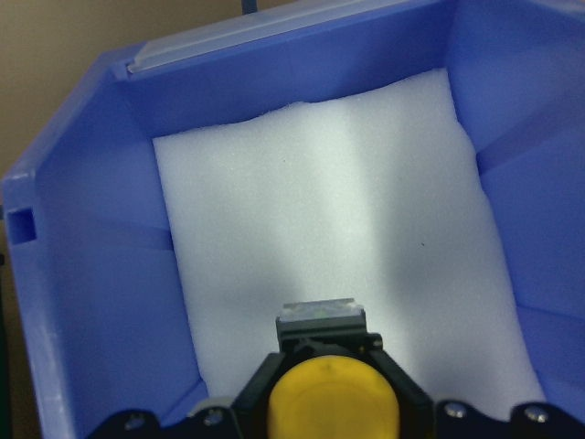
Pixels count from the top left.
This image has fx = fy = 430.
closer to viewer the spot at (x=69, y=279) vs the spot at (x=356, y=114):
spot at (x=69, y=279)
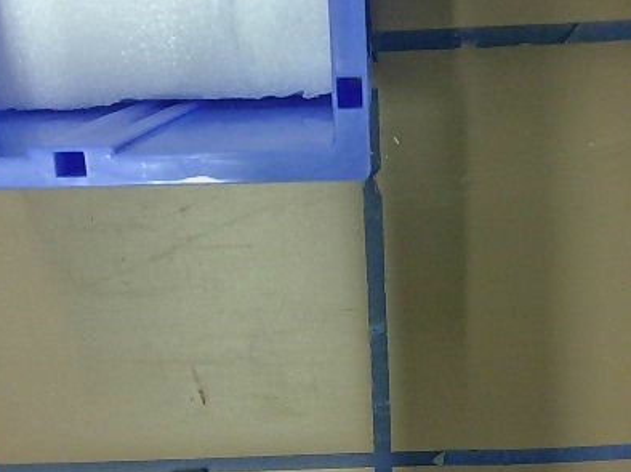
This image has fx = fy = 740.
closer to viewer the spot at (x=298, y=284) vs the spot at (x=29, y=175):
spot at (x=29, y=175)
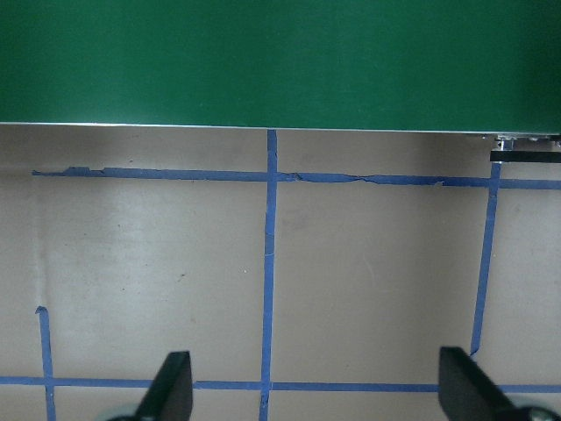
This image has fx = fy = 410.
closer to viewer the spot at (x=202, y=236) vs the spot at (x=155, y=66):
spot at (x=155, y=66)
